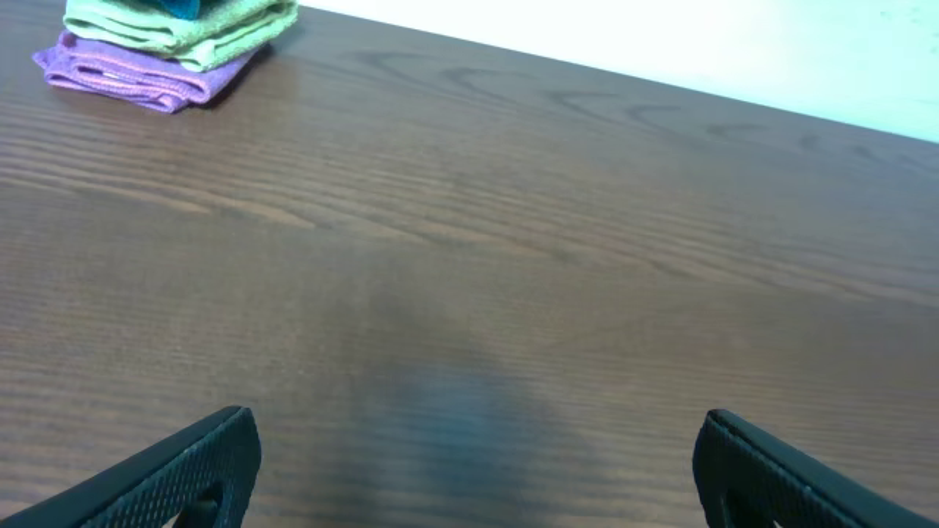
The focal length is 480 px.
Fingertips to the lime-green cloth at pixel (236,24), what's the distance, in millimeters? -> roughly 417 mm
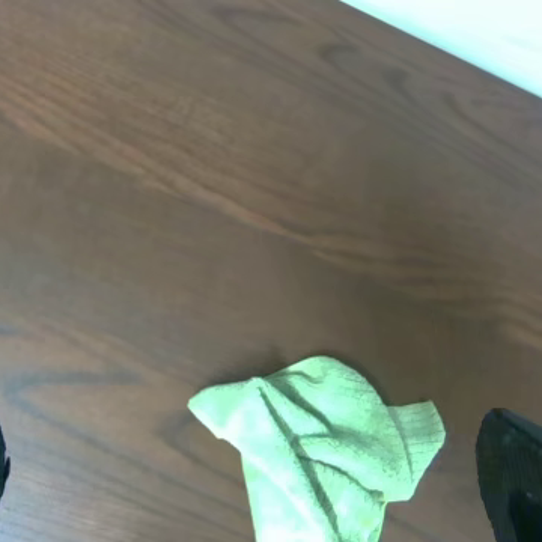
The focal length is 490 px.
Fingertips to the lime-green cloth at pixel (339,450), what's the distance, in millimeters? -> roughly 341 mm
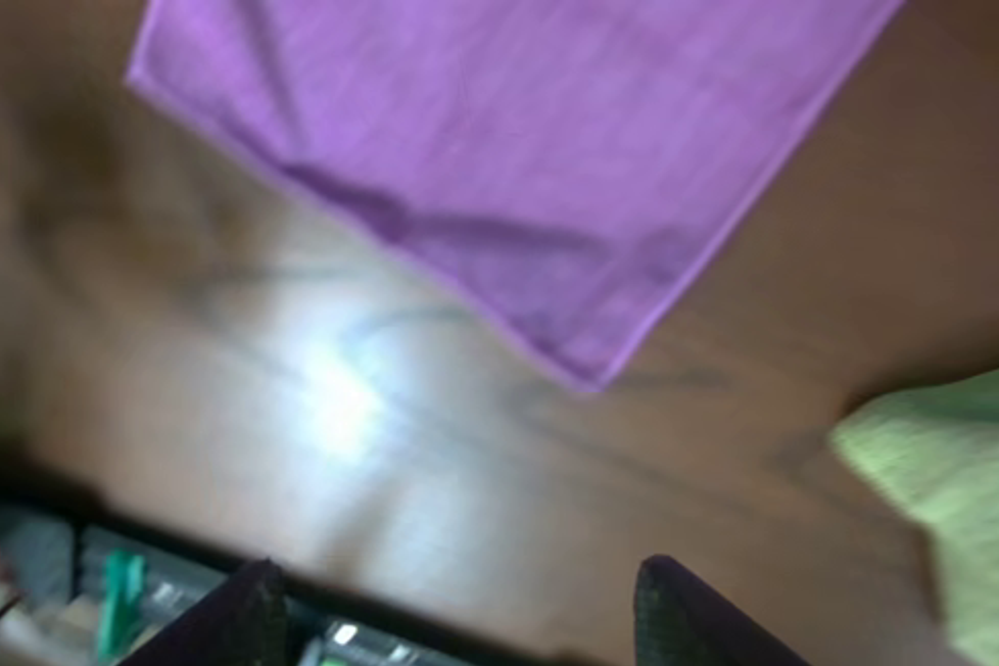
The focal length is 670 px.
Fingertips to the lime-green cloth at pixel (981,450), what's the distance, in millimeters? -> roughly 261 mm
